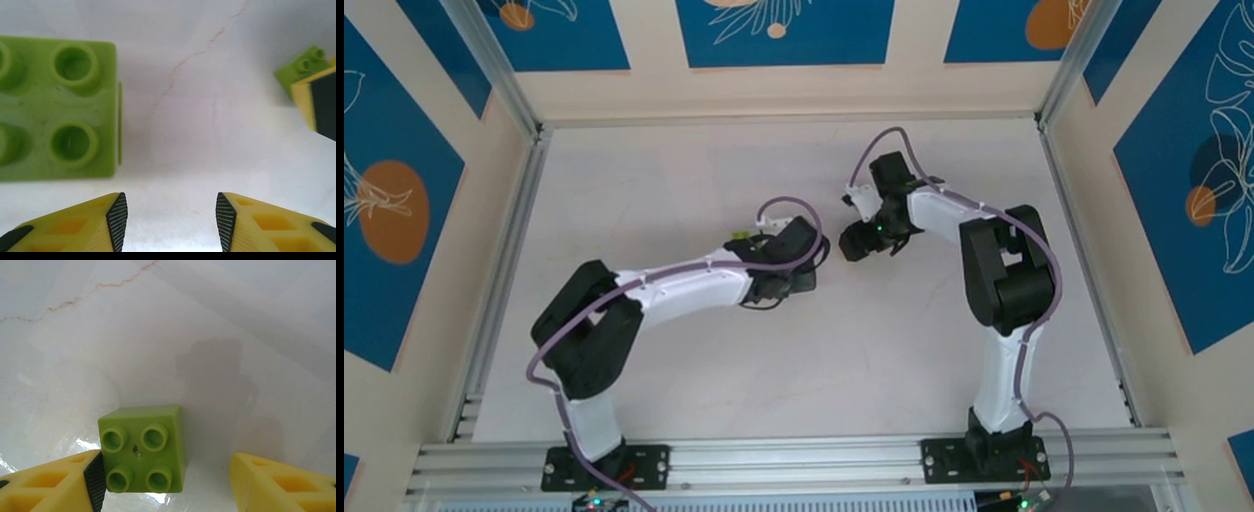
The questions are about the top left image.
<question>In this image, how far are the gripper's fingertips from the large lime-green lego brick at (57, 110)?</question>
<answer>62 millimetres.</answer>
